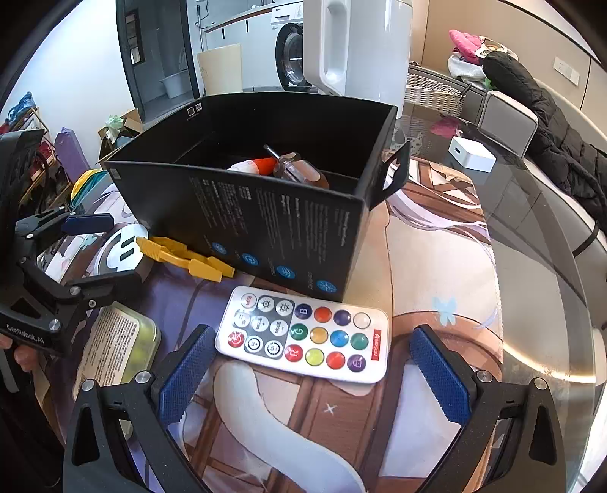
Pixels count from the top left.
Looking at this photo, what's the depth of the black box @ [266, 243] in meters? Roughly is fine. Digits only.
0.10

Less than 1 meter from the camera: is that where the wicker basket is?
Yes

Which is nearest the camera out of the spot at [460, 132] and the spot at [420, 170]?
spot at [420, 170]

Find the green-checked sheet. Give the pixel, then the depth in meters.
Not in view

Given the spot at [270, 77] and the small white cube, return the one closer to the camera.
small white cube

